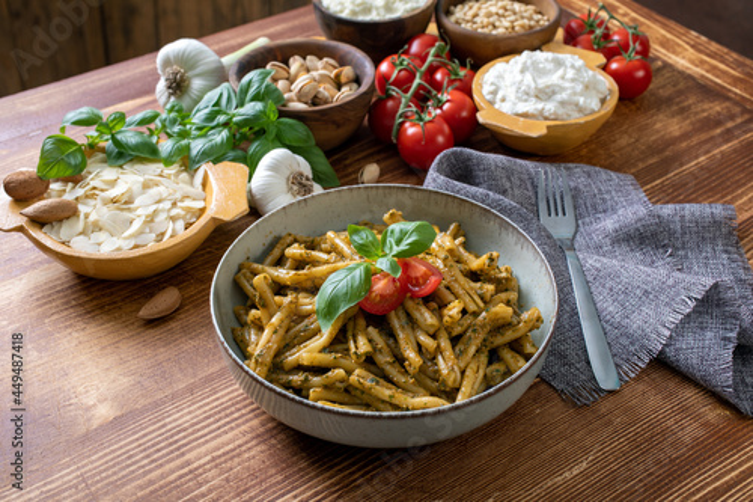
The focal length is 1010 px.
Query: how far is it the almond in shell seen at (50, 210) to the basil bunch seen at (193, 133)
[1] 3 in [2] 5 in
Result: 2
Query: Guess how far the basil bunch seen at (193, 133) is from the lens.
[1] 28 in [2] 8 in [3] 15 in
Result: 1
Query: Quick one: depth of the bowl of nuts seen at (317, 85)?
[1] 58 in [2] 30 in [3] 8 in [4] 15 in
Result: 2
Query: what's the real distance the spot at (289, 362) to the spot at (454, 226)
[1] 6 in [2] 3 in
Result: 1
